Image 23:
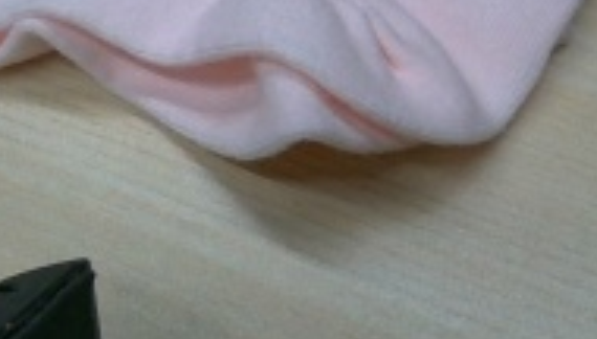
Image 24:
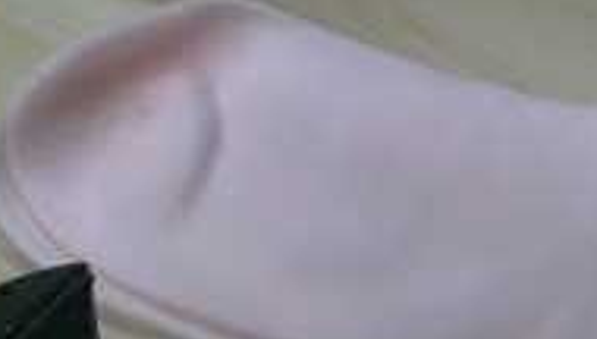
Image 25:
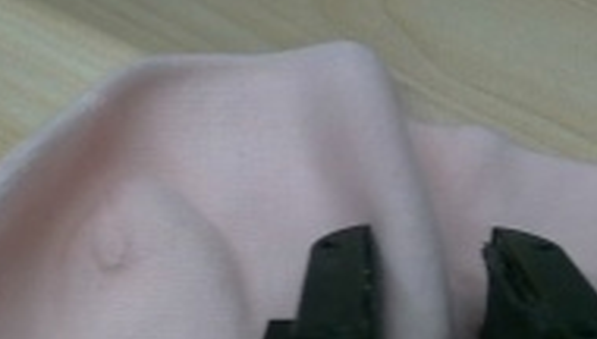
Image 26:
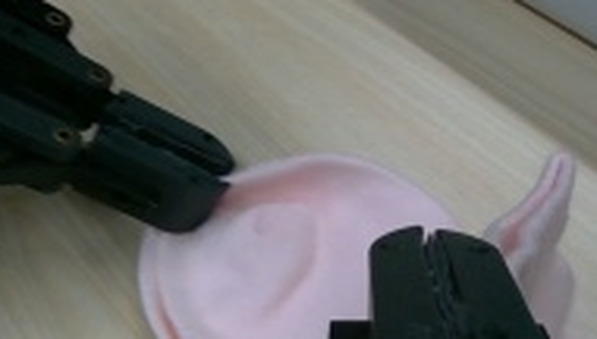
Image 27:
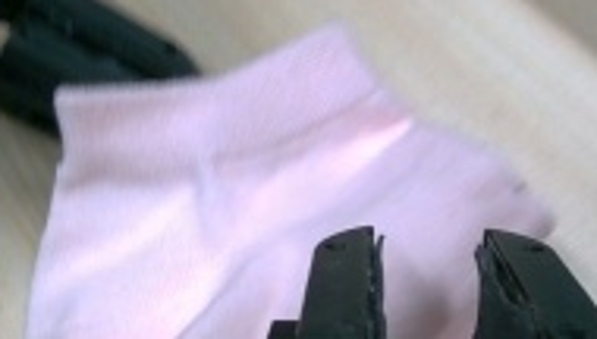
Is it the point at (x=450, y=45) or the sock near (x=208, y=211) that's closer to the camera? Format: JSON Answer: {"estimate": "sock near (x=208, y=211)"}
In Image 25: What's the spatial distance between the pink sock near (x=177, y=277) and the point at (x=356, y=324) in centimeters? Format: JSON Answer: {"estimate_cm": 3.5}
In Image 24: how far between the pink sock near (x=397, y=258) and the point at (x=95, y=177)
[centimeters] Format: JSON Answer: {"estimate_cm": 7.9}
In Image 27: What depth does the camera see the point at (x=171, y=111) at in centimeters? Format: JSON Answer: {"estimate_cm": 13.8}
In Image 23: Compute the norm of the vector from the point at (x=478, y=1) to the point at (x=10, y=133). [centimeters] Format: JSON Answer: {"estimate_cm": 8.9}
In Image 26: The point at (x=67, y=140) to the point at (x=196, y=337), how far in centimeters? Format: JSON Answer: {"estimate_cm": 6.2}
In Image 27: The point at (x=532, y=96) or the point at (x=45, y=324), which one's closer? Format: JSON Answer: {"estimate": "point at (x=45, y=324)"}
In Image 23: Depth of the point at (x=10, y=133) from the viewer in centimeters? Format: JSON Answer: {"estimate_cm": 12.6}
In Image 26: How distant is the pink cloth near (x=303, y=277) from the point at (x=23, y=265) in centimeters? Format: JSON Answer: {"estimate_cm": 9.3}
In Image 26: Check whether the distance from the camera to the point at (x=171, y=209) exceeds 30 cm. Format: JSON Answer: {"estimate": false}
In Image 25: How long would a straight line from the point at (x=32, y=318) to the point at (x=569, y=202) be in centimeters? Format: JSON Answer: {"estimate_cm": 8.2}
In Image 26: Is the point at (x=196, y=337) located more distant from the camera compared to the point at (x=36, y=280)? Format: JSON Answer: {"estimate": false}
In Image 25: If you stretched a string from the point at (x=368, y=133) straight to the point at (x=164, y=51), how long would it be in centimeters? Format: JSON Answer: {"estimate_cm": 5.5}
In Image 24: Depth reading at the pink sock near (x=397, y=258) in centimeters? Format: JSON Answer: {"estimate_cm": 15.2}
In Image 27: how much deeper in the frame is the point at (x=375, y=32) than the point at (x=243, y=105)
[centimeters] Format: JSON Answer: {"estimate_cm": 5.4}
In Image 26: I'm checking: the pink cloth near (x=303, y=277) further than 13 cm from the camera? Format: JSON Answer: {"estimate": true}
